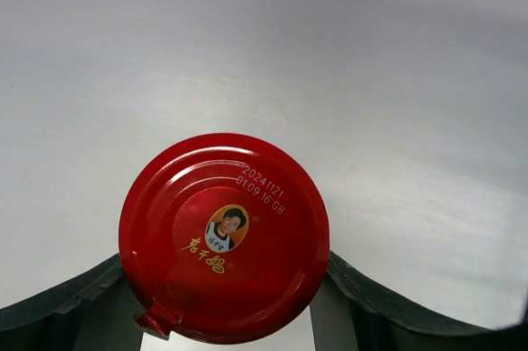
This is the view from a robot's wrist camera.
Question: For my lab report, what is the width of the red lid near (225,238)?
Answer: 6.4 centimetres

Question: distance from camera to the red lid near (225,238)?
Answer: 10.7 centimetres

